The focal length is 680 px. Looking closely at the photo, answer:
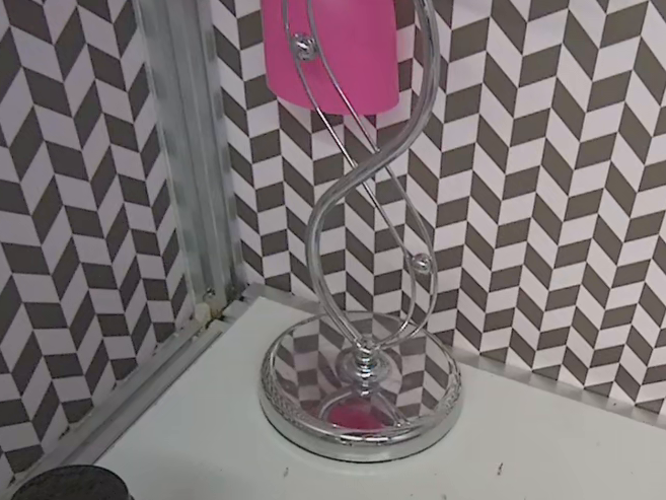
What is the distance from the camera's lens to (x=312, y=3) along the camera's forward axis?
19.28 inches

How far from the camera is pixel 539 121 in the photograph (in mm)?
511

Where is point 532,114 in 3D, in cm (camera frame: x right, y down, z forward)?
(14.4, -9.5, 51.1)

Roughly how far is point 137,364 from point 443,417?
0.260 metres

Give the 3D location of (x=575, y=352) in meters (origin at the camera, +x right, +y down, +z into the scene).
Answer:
(0.208, 0.079, 0.580)

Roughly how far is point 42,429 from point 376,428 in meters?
0.237

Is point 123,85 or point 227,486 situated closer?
point 227,486

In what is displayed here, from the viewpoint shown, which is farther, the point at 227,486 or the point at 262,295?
the point at 262,295

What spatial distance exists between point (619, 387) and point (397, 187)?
25.2 centimetres

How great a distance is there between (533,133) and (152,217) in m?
0.317

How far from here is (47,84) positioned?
55.9cm

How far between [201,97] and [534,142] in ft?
0.845

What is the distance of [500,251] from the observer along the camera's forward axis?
1.877ft

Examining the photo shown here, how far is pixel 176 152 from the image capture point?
2.096ft

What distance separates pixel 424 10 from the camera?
48.5cm

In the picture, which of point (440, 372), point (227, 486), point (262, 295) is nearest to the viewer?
point (227, 486)

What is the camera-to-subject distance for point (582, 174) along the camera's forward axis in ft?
1.676

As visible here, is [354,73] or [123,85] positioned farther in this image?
[123,85]

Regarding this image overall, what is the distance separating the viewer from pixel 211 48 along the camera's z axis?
0.611m

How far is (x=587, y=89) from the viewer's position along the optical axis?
0.484 meters

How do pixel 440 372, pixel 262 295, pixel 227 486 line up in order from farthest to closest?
pixel 262 295
pixel 440 372
pixel 227 486

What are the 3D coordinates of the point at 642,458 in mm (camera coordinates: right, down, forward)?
(248, 157, 512)

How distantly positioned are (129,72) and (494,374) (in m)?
0.339
